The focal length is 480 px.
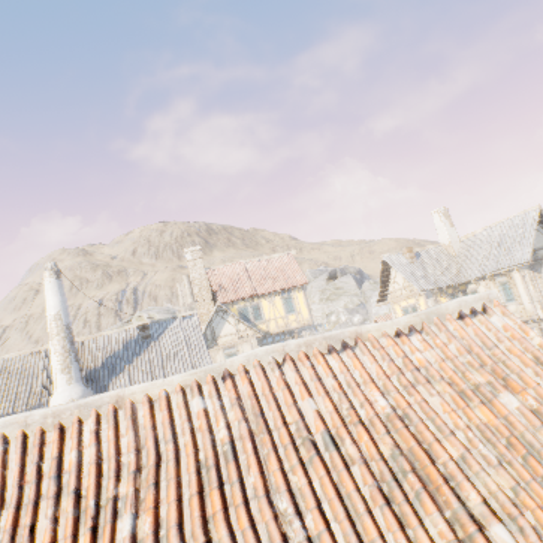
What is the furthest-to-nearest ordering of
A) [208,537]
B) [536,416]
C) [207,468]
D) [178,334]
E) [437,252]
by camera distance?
[437,252], [178,334], [536,416], [207,468], [208,537]

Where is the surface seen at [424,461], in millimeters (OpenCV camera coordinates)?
(1431, 1781, 4667)

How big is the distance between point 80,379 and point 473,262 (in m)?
23.9

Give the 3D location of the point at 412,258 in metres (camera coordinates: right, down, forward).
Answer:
(9.25, -0.90, 31.76)

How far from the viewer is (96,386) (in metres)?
21.7

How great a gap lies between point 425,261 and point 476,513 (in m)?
29.2

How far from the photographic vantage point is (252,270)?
36968 millimetres

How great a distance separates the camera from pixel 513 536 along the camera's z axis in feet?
13.6

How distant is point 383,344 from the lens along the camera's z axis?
6.03m

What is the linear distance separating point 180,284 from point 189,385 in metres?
75.3

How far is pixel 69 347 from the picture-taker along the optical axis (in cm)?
2096

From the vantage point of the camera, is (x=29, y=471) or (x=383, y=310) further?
(x=383, y=310)

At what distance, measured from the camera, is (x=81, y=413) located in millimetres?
5292

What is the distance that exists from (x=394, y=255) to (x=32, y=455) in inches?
1158

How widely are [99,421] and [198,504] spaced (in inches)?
60.2

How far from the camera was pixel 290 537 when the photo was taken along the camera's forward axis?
165 inches

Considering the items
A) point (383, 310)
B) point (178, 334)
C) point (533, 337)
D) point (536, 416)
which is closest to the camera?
point (536, 416)

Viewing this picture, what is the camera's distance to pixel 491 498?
14.5 ft

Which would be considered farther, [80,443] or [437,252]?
[437,252]

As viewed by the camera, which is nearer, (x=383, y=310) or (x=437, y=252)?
(x=437, y=252)

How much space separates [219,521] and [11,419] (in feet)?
8.36

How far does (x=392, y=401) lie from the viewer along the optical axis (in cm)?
532

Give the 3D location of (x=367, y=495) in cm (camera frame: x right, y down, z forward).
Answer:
(85, 201, 447)
